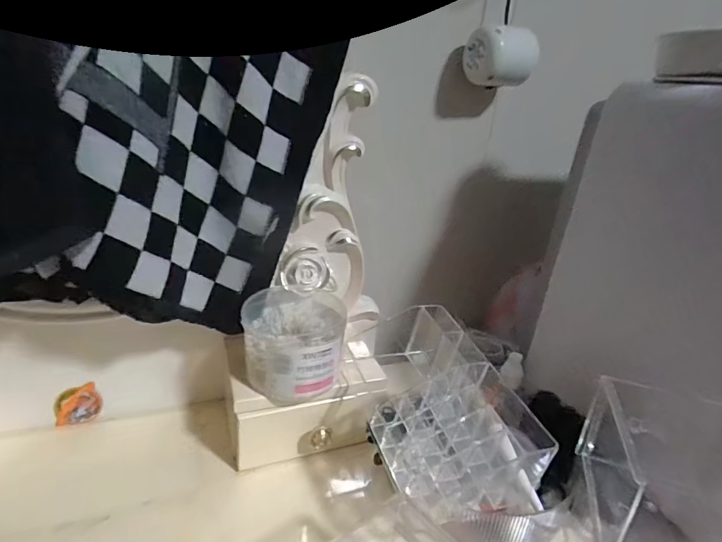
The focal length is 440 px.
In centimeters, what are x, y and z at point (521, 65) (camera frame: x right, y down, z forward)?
(19.9, -25.5, 54.8)

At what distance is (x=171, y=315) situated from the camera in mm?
448

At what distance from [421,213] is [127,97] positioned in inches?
17.70

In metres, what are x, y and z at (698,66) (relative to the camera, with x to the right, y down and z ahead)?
(0.341, -0.206, 0.446)

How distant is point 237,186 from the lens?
0.445 m

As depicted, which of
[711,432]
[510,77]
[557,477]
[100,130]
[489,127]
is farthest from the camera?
[489,127]

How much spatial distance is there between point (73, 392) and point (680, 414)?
2.134 feet

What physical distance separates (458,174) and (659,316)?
1.045 feet

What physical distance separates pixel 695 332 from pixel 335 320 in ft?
1.238

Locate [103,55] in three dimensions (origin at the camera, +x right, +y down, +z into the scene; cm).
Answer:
(-19.4, -16.3, 33.3)

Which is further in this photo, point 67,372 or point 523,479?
point 67,372

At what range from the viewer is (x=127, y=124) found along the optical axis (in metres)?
0.357

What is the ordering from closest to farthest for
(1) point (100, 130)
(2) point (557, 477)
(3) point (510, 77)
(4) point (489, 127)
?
1. (1) point (100, 130)
2. (2) point (557, 477)
3. (3) point (510, 77)
4. (4) point (489, 127)

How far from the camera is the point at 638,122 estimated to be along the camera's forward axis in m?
0.482

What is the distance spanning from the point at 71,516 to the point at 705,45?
30.43 inches

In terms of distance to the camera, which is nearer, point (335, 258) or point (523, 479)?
point (523, 479)

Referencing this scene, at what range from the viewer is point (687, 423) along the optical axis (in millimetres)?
403

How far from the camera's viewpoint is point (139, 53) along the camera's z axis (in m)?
0.353

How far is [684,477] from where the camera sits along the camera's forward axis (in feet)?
1.370

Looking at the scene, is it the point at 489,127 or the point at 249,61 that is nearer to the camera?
the point at 249,61

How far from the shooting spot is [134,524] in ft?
1.399

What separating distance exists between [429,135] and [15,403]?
0.627 m

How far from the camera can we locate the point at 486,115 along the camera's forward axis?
2.039 feet
